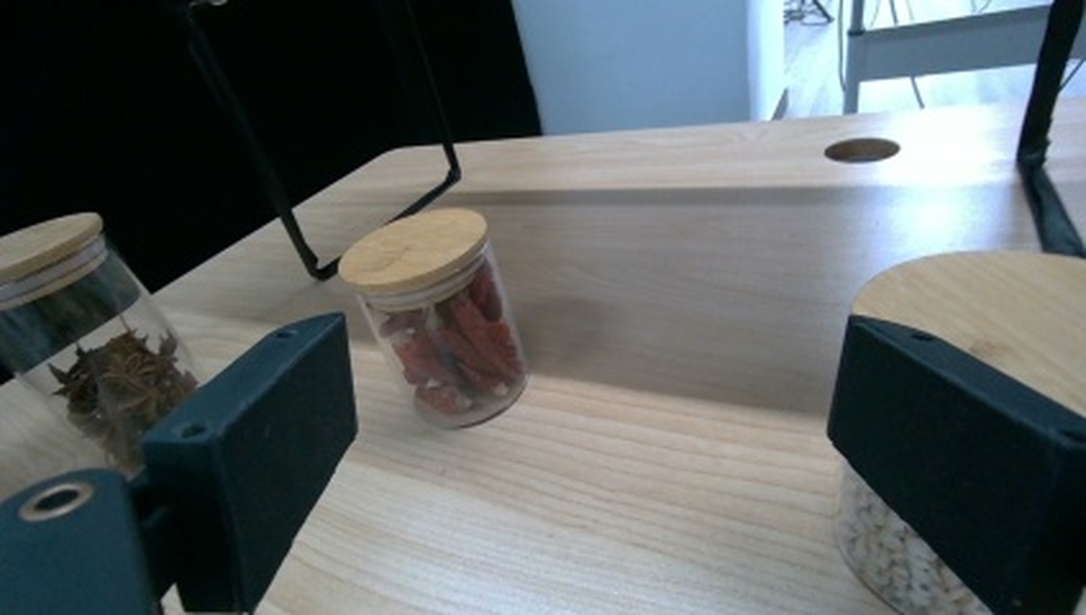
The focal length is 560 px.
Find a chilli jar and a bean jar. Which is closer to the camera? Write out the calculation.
Chilli jar: at (441, 319), depth ≈ 23.8 cm
Bean jar: at (984, 308), depth ≈ 13.1 cm
Depths: 13.1 < 23.8
Closer to the camera: bean jar
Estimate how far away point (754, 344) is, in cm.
26.9
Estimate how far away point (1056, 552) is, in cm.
6.3
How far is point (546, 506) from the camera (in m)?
0.217
